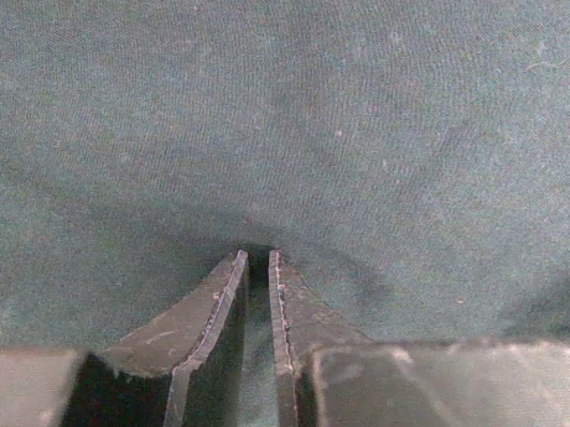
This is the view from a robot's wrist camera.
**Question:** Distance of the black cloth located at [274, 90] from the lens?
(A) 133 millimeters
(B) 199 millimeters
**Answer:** A

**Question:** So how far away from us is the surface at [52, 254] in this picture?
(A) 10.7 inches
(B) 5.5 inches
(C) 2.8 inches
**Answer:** B

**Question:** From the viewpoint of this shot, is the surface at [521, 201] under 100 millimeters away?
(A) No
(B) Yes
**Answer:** A

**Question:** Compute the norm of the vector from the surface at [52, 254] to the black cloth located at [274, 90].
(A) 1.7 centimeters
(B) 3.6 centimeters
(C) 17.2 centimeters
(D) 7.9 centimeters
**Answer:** D

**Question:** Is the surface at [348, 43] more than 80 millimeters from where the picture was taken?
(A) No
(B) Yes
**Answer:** B

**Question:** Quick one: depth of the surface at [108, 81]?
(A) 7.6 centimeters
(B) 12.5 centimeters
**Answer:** B

